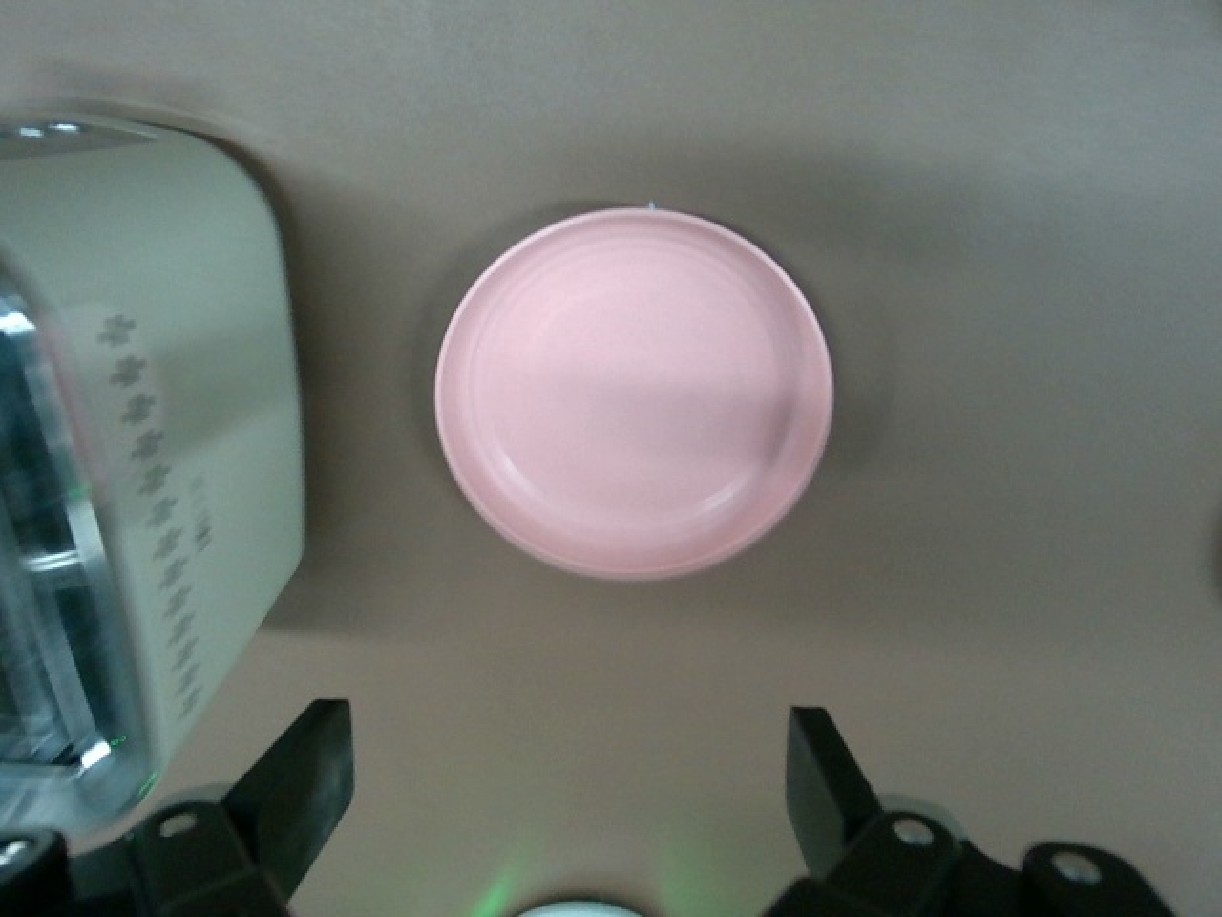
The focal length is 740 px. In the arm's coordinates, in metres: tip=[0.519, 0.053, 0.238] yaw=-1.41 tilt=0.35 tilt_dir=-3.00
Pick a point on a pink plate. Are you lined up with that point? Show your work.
Pink plate: at (634, 371)
Spot straight below the gripper: (597, 390)
Error right in the image ≈ 0.020 m
Error up in the image ≈ 0.010 m
Image right, in the arm's axes = (cos(yaw), sin(yaw)) = (cos(-1.41), sin(-1.41)) = (0.160, -0.987)
Image up, in the arm's axes = (-sin(yaw), cos(yaw)) = (0.987, 0.160)
Move = error right × image right + error up × image up = 0.020 × (0.160, -0.987) + 0.010 × (0.987, 0.160) = (0.013, -0.018) m
Target = tip + move = (0.519, 0.053) + (0.013, -0.018) = (0.532, 0.035) m
Length of the move = √(0.013² + (-0.018)²) = 0.022 m
Lined up (within 0.02 m)? 0.022 ≥ 0.02, so no
